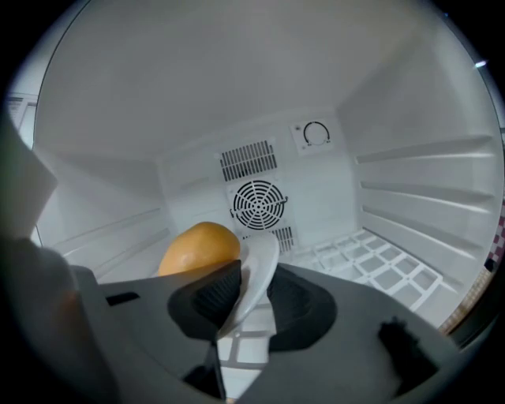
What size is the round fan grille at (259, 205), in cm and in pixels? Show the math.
Actual span ≈ 8.2 cm
Endpoints: (235, 193), (281, 216)
Apparent span = √((281 − 235)² + (216 − 193)²) = 51 px
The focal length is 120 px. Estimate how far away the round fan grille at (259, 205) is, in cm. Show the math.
Depth = focal length × actual span ÷ apparent span = 120 × 8.2 ÷ 51 = 19.3 cm
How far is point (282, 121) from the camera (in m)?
0.163
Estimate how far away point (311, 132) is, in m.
0.162
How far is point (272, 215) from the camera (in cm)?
18.9
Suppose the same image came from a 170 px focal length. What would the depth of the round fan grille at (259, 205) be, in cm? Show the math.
Depth = focal length × actual span ÷ apparent span = 170 × 8.2 ÷ 51 = 27.3 cm
